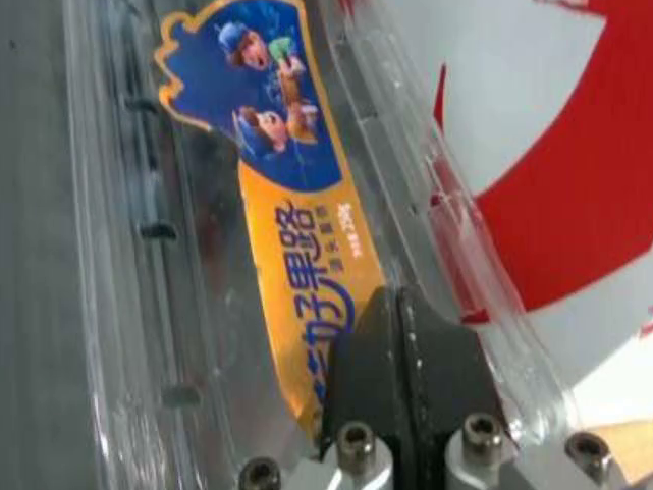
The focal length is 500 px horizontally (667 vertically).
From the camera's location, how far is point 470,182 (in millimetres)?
228

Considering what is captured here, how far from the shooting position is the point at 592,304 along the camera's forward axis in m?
0.181

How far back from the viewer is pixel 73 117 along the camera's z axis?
16.8 centimetres

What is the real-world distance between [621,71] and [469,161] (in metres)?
0.068

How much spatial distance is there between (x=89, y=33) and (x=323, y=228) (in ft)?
0.355

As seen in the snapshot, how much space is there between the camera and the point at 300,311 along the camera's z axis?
0.482ft

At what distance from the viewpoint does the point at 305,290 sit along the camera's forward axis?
15.0 cm

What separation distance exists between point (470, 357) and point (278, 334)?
0.055m

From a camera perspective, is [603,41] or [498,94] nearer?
[603,41]

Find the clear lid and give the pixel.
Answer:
[212, 216]

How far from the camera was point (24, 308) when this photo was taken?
12.8 centimetres

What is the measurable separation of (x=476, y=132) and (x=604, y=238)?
0.221 feet

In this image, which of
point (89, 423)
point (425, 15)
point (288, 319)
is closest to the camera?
point (89, 423)

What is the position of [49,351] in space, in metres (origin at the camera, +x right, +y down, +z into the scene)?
(-0.068, 0.020, 0.125)

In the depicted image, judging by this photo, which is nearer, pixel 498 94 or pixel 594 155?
pixel 594 155

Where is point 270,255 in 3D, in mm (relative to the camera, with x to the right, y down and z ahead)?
(-17, 3, 153)

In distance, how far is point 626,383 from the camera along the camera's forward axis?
8.29 inches

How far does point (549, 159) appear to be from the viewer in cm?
19.7
